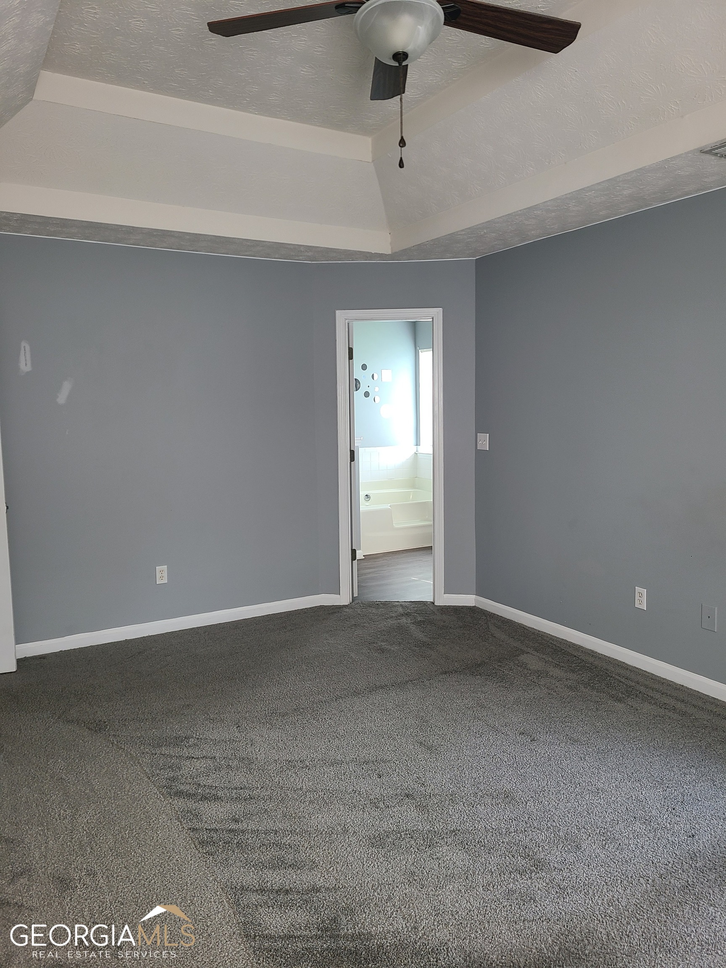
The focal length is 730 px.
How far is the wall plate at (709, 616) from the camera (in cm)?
360.0
